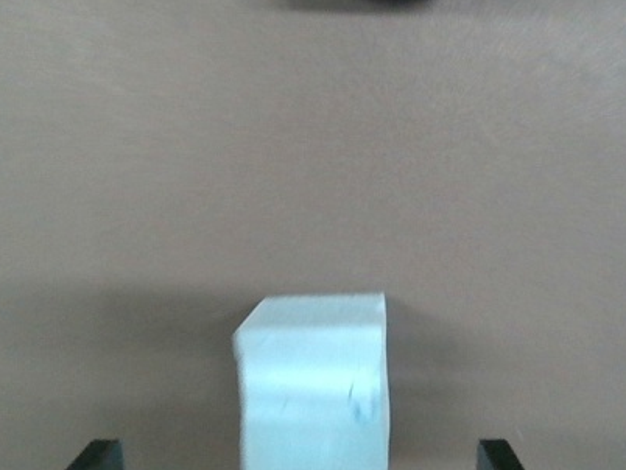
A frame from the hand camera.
Q: The blue block located at <312, 388> to the surface at <402, 112>, how far? Roughly is fine.
A: The distance separating the blue block located at <312, 388> and the surface at <402, 112> is roughly 14 centimetres.
Q: Looking at this photo, what's the depth of the blue block located at <312, 388>? Roughly is fine.
A: The image puts the blue block located at <312, 388> at a depth of 19 centimetres.
Q: what is distance of the surface at <36, 14> to the camera
Roughly is fine.
A: The surface at <36, 14> lies at roughly 29 centimetres from the camera.
